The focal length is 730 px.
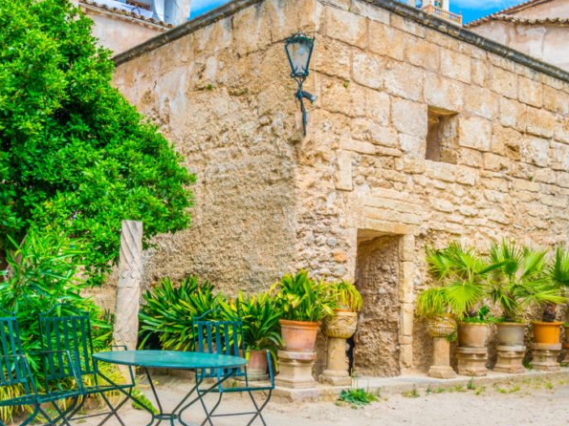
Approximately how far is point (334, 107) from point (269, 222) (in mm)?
1343

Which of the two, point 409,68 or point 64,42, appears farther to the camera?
point 409,68

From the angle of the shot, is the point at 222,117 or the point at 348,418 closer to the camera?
the point at 348,418

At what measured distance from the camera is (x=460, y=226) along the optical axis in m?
8.55

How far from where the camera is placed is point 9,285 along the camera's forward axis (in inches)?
222

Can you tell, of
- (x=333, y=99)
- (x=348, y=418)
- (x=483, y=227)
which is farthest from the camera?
(x=483, y=227)

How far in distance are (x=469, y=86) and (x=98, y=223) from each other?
4844 millimetres

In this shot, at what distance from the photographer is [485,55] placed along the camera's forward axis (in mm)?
9085

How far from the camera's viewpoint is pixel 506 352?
27.4ft

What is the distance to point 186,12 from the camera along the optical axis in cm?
2775

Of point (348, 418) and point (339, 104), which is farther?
point (339, 104)

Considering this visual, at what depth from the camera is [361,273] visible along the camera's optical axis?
8332 mm

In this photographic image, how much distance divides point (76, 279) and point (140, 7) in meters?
22.9

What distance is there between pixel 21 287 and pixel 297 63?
333 cm

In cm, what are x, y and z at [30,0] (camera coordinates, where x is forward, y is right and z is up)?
(690, -238, 200)

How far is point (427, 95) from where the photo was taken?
8324 mm

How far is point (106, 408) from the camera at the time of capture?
18.5ft

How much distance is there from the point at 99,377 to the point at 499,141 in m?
5.78

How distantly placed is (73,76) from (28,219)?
1375mm

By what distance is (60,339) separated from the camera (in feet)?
16.8

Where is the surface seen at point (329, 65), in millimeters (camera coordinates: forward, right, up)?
(7354, 460, 1509)

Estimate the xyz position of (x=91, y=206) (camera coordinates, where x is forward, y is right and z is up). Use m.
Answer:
(6.59, -1.71, 0.06)

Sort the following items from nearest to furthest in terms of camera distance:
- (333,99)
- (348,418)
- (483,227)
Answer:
1. (348,418)
2. (333,99)
3. (483,227)
